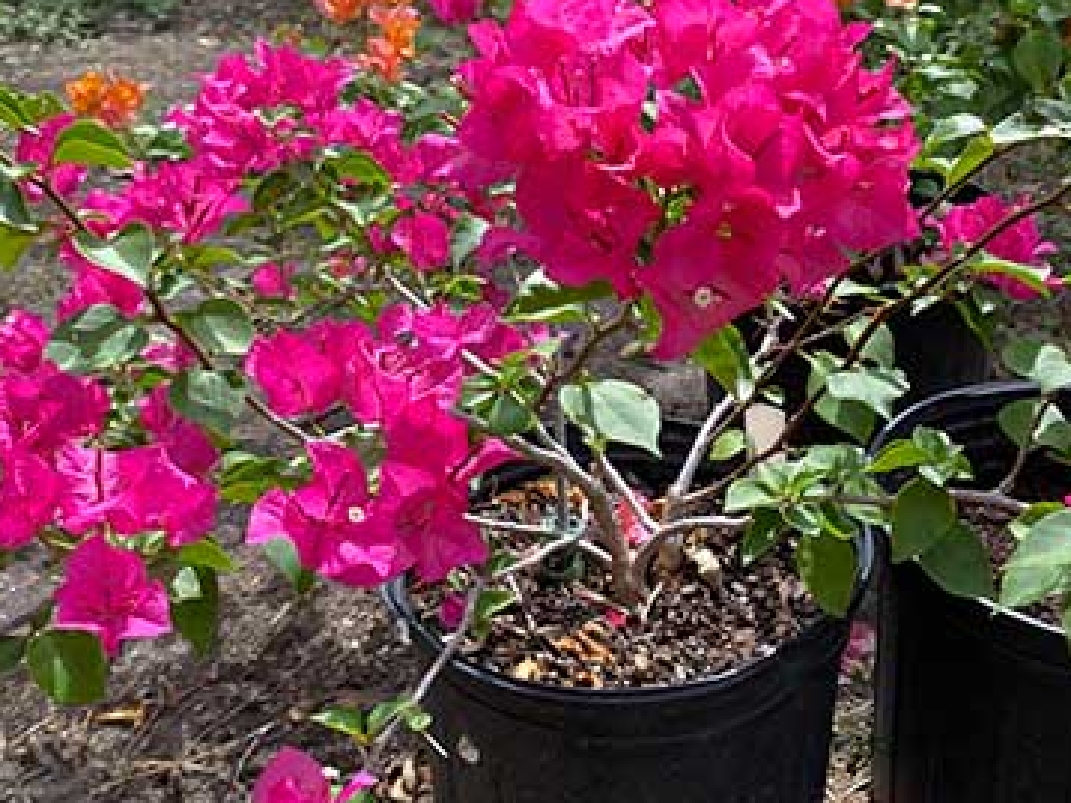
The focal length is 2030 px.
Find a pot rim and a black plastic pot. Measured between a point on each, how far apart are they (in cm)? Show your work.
Pot rim: pixel (630, 694), depth ≈ 121.3 cm
Black plastic pot: pixel (636, 765), depth ≈ 124.8 cm
Gap in the image plane ≈ 5.1 cm
Depth gap = 124.8 − 121.3 = 3.5 cm
Distance = √(gap in the image plane² + depth gap²) = √(5.1² + 3.5²) = 6.2 cm
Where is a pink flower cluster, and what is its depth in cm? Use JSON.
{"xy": [687, 144], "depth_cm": 91.9}
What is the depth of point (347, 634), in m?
1.725
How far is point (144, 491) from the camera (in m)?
1.062
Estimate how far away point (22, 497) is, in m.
1.046
